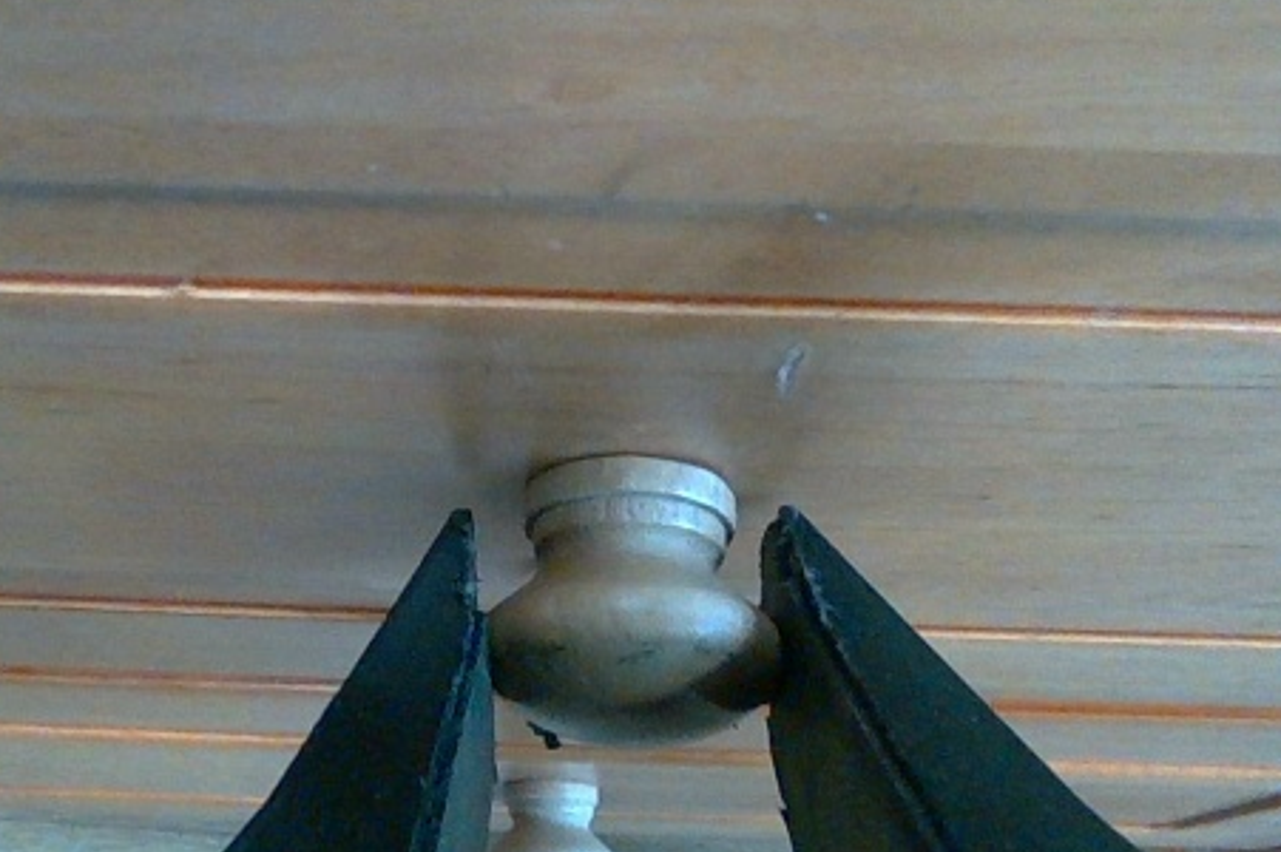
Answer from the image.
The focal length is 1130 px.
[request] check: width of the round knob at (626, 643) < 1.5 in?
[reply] Yes
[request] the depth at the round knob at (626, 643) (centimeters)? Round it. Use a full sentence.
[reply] The z-distance from the camera to the round knob at (626, 643) is 8 cm.
